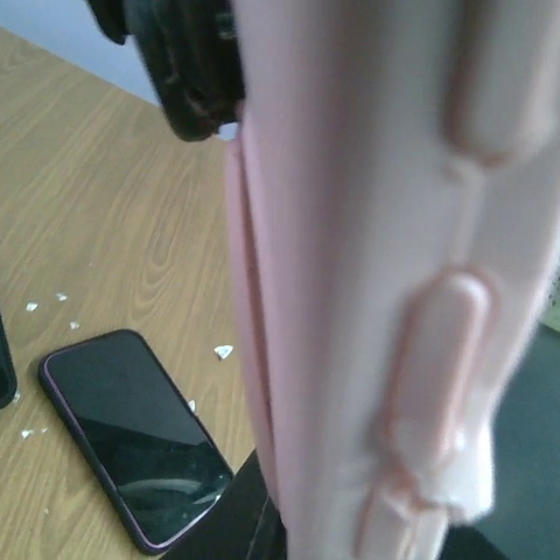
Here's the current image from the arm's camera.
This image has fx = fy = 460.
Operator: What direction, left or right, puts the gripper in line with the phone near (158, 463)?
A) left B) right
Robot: A)
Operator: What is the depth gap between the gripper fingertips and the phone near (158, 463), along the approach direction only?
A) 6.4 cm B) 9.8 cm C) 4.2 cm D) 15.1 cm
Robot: D)
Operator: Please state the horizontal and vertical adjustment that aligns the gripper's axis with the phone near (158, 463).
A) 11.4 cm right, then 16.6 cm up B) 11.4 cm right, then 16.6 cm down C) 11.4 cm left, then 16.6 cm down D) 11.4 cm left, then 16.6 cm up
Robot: C)
